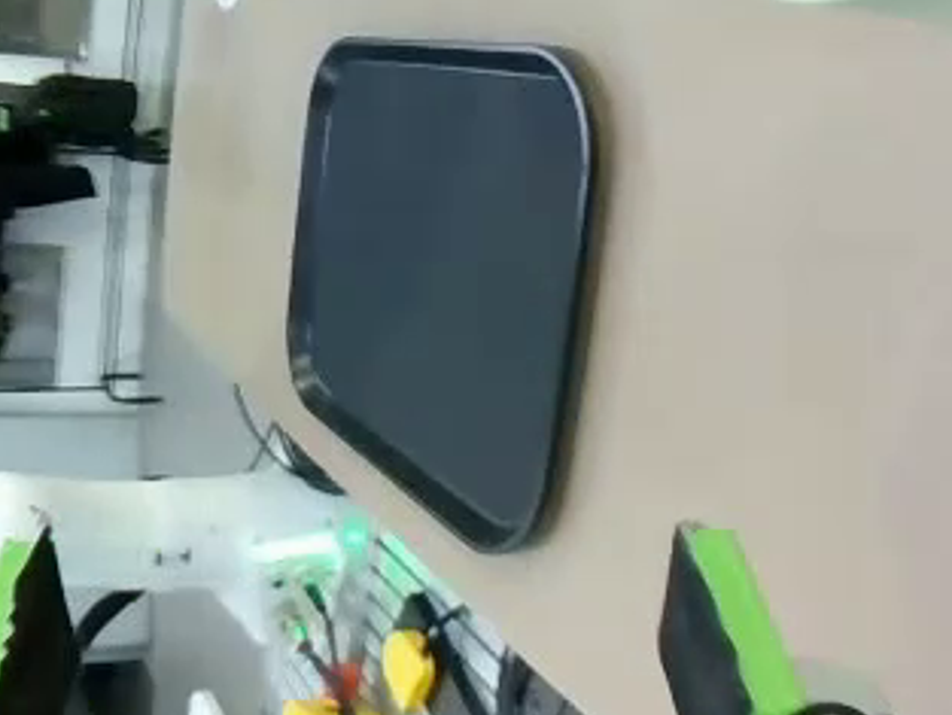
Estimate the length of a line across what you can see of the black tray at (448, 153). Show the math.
True span: about 26.4 cm
Opposite edges: (420, 504), (458, 46)
Apparent span = sqrt((458 - 420)^2 + (504 - 46)^2) = 460 px
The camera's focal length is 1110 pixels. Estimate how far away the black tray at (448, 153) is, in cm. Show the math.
Depth = focal length * true span / apparent span = 1110 * 26.4 / 460 = 63.7 cm
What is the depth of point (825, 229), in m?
0.381
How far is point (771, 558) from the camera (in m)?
0.396
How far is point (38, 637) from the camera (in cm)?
12.2
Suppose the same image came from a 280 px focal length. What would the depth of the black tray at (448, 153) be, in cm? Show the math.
Depth = focal length * true span / apparent span = 280 * 26.4 / 460 = 16.1 cm
